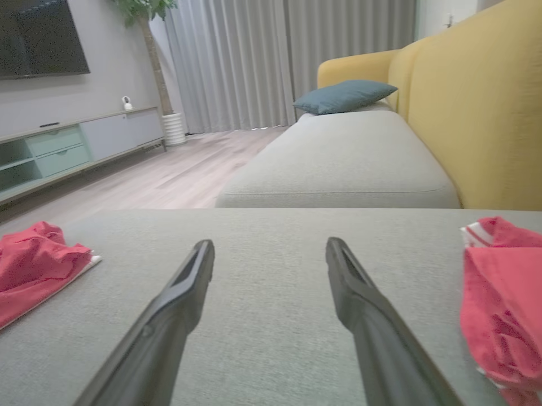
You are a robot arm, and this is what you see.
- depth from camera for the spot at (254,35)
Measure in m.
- Looks like 3.488 meters.
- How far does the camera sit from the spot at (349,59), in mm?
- I'd estimate 2635 millimeters.
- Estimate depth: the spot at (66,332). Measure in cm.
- Roughly 25.9 centimeters from the viewpoint.
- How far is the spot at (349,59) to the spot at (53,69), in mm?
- That's roughly 2527 millimeters.
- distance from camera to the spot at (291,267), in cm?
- It's about 29.7 centimeters away.
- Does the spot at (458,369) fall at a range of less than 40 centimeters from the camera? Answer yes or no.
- Yes
